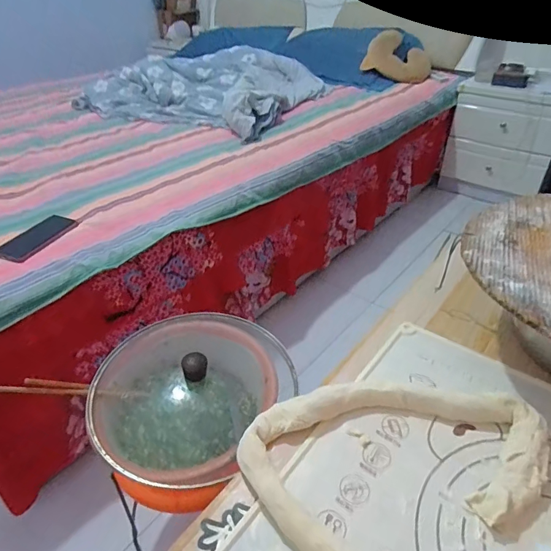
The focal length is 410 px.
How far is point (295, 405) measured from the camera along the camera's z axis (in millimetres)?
462

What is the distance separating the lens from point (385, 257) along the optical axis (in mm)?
1584

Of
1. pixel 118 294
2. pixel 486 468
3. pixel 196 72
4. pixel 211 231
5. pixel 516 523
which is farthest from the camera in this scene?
pixel 196 72

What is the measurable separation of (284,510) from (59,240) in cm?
75.6

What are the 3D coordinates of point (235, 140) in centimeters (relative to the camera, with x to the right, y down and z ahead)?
(-12.5, -42.7, 129.7)

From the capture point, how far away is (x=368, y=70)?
1.865 m

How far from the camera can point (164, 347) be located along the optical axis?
763mm

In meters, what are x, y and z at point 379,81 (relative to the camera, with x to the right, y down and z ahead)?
(0.483, -0.899, 1.901)

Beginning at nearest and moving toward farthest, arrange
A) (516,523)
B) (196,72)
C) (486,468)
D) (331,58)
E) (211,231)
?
(516,523) → (486,468) → (211,231) → (196,72) → (331,58)

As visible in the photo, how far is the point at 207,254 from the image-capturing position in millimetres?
1046

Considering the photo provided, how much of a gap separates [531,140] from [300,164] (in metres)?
1.139

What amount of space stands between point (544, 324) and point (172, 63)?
68.24 inches

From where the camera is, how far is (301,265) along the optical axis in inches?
53.98

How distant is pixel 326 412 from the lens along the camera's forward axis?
46.1cm

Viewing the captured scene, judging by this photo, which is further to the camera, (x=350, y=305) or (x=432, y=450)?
(x=350, y=305)

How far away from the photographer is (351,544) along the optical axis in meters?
0.367

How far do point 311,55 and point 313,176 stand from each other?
1105 mm

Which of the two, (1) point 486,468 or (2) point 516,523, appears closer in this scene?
(2) point 516,523

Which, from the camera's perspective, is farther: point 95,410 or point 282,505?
point 95,410

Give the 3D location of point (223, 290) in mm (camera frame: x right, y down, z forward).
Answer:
(-145, 41, 1129)

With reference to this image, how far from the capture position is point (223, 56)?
5.958 feet

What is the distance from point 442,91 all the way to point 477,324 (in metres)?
1.542

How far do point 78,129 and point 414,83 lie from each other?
4.577 ft
